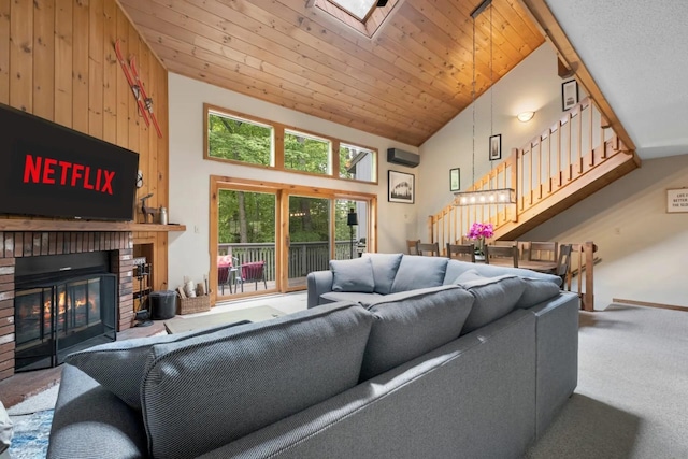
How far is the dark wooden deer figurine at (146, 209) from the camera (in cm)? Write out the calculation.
Edges: (149, 193), (149, 222)
Physical size ≈ 33.2 cm
Size in pixels = 222 − 193 = 29 px
Focal length ≈ 320 px
Depth = focal length × physical size / size in pixels = 320 × 33.2 / 29 = 366.3 cm
